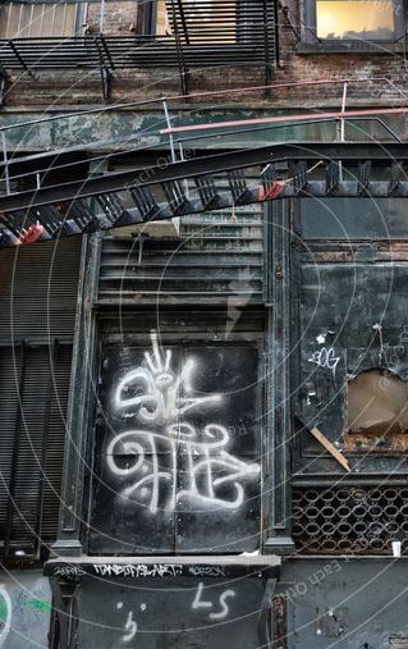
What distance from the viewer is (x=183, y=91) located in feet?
36.3

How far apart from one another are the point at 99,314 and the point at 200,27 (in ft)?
13.2

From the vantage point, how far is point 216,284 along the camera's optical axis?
10.2 m

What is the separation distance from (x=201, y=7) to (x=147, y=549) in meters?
6.81

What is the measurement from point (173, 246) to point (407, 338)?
3.18 m

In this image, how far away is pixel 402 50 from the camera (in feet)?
36.5

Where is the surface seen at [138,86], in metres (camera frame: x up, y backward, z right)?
(3.25, -11.16, -0.89)

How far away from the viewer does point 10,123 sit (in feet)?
36.5

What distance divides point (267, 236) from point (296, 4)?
12.1 feet

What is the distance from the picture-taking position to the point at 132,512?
9.55 metres

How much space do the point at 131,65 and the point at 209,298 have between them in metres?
3.56

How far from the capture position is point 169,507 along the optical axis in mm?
9532

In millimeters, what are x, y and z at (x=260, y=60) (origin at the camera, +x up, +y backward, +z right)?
(3585, -11059, 770)

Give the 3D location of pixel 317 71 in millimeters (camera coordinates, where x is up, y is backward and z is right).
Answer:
(3480, -11132, 1568)

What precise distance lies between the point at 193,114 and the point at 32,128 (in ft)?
7.16

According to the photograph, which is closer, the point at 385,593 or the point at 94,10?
the point at 385,593

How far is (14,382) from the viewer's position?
1053 centimetres

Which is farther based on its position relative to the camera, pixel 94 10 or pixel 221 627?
pixel 94 10

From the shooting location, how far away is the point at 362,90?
10.9 meters

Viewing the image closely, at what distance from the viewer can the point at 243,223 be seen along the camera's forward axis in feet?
34.4
